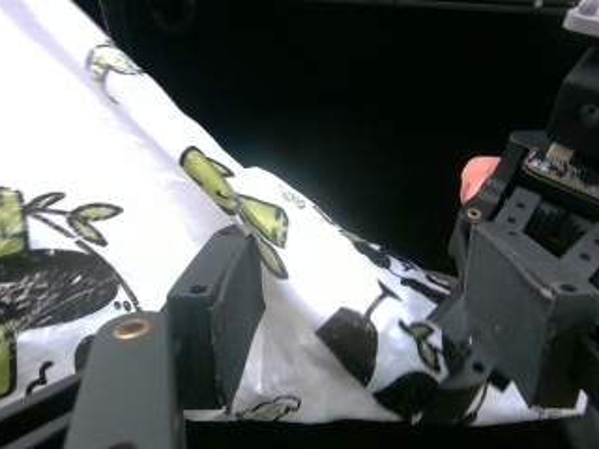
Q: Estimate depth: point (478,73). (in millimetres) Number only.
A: 1056
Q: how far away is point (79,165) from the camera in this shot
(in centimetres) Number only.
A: 15.7
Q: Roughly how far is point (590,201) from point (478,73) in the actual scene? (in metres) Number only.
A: 1.054
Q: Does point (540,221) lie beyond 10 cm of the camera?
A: yes
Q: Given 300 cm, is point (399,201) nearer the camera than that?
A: yes
